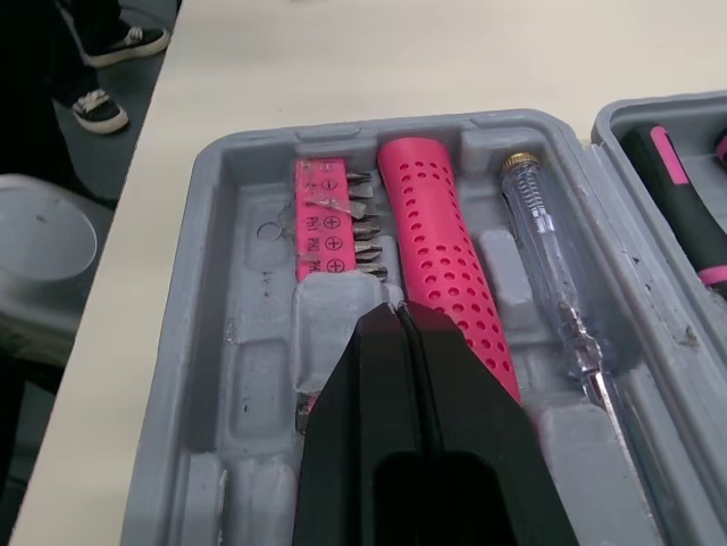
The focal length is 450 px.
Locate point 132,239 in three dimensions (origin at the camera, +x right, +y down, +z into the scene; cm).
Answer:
(-8.0, -1.2, 15.2)

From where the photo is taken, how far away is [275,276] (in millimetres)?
134

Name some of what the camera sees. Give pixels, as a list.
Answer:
- clear screwdriver [557, 290]

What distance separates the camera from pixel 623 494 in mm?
86

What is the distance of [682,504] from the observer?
0.279ft

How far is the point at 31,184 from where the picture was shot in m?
0.236

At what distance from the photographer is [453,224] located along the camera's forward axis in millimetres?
122

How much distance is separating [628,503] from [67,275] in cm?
26.1

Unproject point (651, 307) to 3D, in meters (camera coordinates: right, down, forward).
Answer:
(0.067, 0.008, 0.102)

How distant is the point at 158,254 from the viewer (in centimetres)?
14.8

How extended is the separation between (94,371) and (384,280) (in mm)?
86

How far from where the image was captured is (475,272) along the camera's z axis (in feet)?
0.376

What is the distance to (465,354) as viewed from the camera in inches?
2.95

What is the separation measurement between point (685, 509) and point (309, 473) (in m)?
0.076

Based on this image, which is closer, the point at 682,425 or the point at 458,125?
the point at 682,425

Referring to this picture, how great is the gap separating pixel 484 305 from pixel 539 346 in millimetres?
19

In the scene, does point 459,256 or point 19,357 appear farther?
point 19,357

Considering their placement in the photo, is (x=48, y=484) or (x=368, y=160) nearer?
(x=48, y=484)
